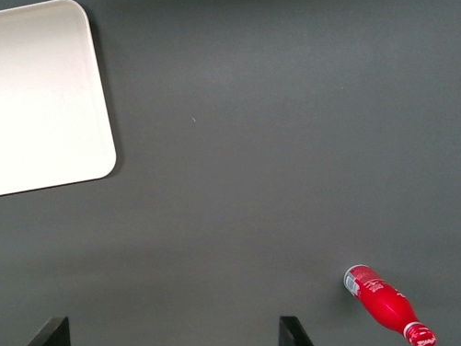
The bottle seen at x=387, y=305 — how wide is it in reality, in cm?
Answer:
4.8 cm.
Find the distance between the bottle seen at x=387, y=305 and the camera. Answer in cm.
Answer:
47.3 cm.
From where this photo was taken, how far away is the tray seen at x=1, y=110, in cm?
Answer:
54.9 cm.
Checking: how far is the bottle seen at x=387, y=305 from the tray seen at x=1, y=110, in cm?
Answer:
63.3 cm.
